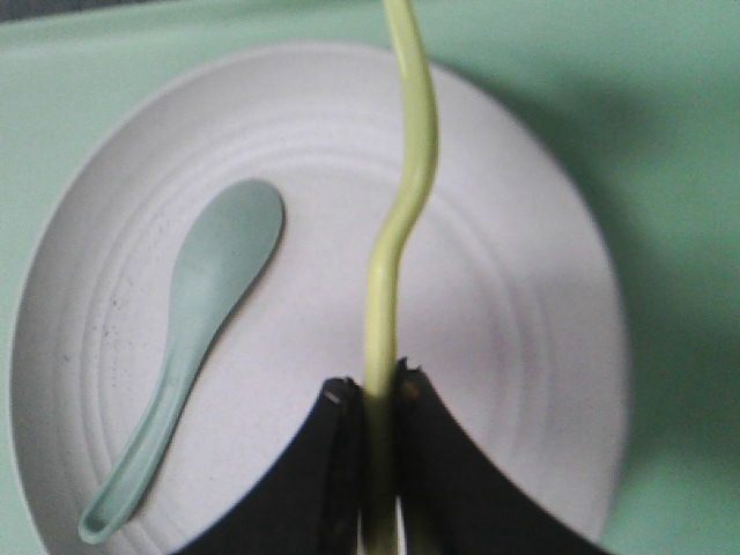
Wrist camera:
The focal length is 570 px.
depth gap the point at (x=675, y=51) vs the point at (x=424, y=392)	8.5cm.
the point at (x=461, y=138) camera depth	18.4cm.
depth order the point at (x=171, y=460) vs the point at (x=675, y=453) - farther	The point at (x=171, y=460).
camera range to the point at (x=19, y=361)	21.7cm.
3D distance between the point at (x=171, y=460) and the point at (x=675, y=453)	17.9cm.
